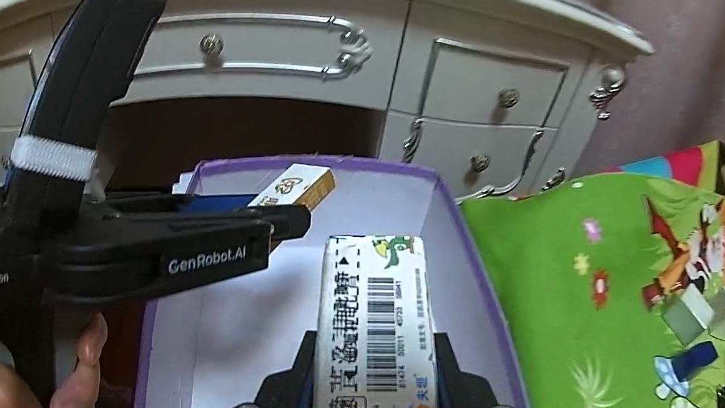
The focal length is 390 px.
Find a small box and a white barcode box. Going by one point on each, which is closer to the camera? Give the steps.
Small box: pixel (689, 313), depth ≈ 27.0 cm
White barcode box: pixel (376, 378), depth ≈ 9.6 cm
Comparison: 9.6 < 27.0
Closer: white barcode box
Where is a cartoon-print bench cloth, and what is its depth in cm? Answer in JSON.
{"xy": [574, 260], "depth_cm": 28.1}
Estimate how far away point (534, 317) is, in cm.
25.8
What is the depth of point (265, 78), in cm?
42.7
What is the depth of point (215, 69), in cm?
40.5
